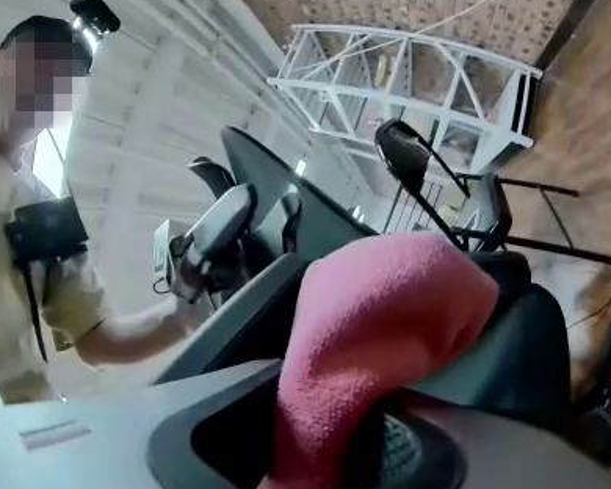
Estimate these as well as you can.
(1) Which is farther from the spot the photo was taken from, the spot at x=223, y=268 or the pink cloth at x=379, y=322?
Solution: the spot at x=223, y=268
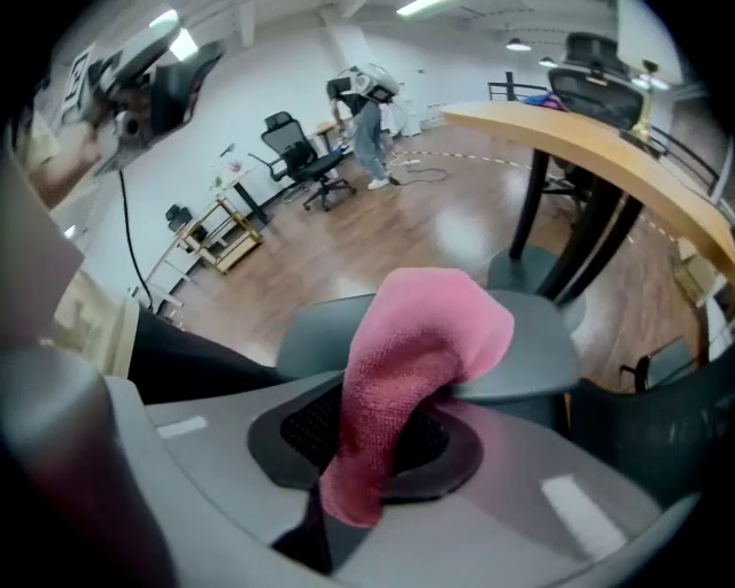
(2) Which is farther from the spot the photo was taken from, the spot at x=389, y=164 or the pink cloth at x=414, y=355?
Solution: the spot at x=389, y=164
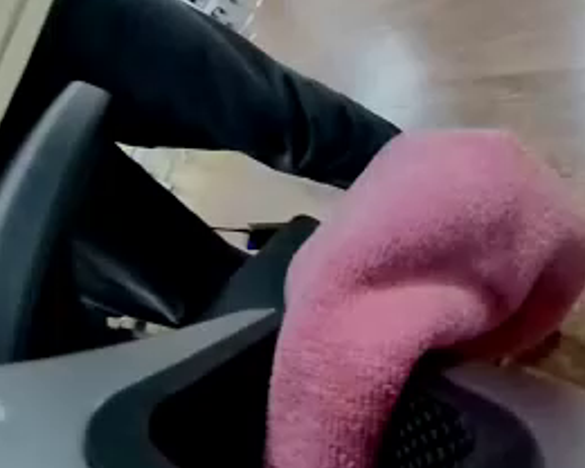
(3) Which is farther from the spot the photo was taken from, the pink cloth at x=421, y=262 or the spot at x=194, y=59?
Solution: the spot at x=194, y=59
